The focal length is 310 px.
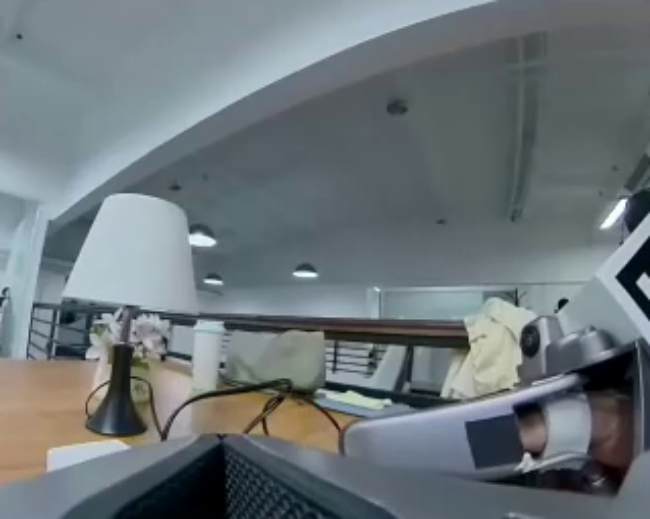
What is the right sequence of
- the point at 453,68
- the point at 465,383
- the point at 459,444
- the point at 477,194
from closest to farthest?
1. the point at 459,444
2. the point at 465,383
3. the point at 453,68
4. the point at 477,194

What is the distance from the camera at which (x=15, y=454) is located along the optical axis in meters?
0.183

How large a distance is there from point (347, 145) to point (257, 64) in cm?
198.7

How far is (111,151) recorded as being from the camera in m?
2.420

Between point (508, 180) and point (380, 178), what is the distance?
172.4 centimetres

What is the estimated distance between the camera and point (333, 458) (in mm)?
82

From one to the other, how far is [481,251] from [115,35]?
581.3cm

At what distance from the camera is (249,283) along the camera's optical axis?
6.252 m

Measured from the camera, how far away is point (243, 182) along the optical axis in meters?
4.238

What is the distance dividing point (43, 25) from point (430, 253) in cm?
617.4

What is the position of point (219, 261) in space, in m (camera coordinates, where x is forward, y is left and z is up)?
(6.126, 2.173, -0.026)

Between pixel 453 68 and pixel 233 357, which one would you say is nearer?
pixel 233 357

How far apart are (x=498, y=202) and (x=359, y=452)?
526.6 cm

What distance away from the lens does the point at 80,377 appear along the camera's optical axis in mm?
570

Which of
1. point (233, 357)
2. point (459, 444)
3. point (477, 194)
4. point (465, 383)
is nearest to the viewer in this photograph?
point (459, 444)

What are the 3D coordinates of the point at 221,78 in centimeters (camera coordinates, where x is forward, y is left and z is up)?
(174.6, 59.3, 117.4)

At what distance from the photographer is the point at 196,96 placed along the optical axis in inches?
72.41

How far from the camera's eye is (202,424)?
1.496 ft

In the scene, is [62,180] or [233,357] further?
[62,180]

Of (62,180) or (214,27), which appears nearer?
(214,27)

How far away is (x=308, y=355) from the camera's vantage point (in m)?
0.837

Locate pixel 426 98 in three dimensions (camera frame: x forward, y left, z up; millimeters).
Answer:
(2786, -987, 1461)

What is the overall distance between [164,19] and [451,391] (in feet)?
11.051
